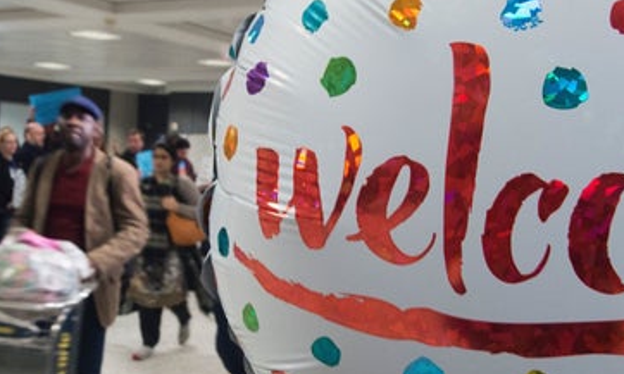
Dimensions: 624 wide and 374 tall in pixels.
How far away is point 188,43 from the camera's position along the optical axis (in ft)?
41.1

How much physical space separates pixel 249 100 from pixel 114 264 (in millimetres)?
2093

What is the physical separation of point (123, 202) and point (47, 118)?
0.41 metres

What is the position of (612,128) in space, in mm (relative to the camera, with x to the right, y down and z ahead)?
(226, -44, 609)

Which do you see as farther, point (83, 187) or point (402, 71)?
point (83, 187)

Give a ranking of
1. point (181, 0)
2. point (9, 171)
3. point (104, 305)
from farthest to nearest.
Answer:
1. point (181, 0)
2. point (9, 171)
3. point (104, 305)

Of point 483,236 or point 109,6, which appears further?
point 109,6

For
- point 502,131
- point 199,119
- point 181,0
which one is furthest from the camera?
point 199,119

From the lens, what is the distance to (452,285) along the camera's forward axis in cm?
63

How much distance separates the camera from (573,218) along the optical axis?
0.61 m

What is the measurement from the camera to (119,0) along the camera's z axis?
10048mm

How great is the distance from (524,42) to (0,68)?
18090 mm

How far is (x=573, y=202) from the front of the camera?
0.61 m

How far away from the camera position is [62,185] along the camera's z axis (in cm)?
284

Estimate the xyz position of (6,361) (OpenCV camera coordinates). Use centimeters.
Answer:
(-97, 55, 243)

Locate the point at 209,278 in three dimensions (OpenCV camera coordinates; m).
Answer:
(-0.12, 0.11, 0.95)

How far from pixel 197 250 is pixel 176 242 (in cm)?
36

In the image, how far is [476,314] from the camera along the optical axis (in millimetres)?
632

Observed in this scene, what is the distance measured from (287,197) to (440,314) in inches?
6.4

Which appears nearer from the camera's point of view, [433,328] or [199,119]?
[433,328]

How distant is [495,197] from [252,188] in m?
0.23

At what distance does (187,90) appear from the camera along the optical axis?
802 inches

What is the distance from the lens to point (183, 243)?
4.76 metres
